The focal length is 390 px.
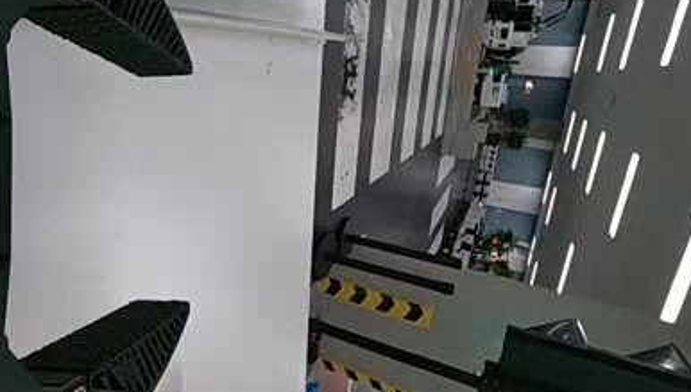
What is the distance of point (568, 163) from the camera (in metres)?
10.812

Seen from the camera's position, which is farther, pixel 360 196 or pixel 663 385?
pixel 360 196

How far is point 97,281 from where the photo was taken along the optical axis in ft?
1.036

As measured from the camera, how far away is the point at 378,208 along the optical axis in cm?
378.4

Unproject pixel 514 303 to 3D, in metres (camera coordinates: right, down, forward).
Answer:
(1.164, 0.740, 2.705)

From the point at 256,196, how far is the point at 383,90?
2.873 metres

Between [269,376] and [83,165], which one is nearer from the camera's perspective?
[83,165]

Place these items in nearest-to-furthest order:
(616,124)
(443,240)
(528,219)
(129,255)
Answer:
(129,255) < (616,124) < (443,240) < (528,219)

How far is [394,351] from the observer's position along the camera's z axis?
1710mm

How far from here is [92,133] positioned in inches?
11.28

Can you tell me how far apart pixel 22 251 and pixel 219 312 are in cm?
24.8

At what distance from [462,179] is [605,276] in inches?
224.12

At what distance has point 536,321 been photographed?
254.2cm

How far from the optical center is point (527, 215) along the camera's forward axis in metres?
15.139

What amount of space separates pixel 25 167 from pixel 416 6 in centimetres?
381.6

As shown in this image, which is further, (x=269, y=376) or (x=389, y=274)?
(x=389, y=274)

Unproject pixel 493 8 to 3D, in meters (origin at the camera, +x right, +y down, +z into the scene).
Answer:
(3.070, -3.920, 8.016)

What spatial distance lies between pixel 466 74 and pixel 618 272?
12.434ft

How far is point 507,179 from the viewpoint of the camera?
1524.2 cm

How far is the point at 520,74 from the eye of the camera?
45.938 ft

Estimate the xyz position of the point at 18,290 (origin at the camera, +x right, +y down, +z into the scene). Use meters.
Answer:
(-0.226, 0.066, 0.262)

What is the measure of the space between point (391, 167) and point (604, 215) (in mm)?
4596

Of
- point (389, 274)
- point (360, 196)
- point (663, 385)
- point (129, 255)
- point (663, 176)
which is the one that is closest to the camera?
point (129, 255)
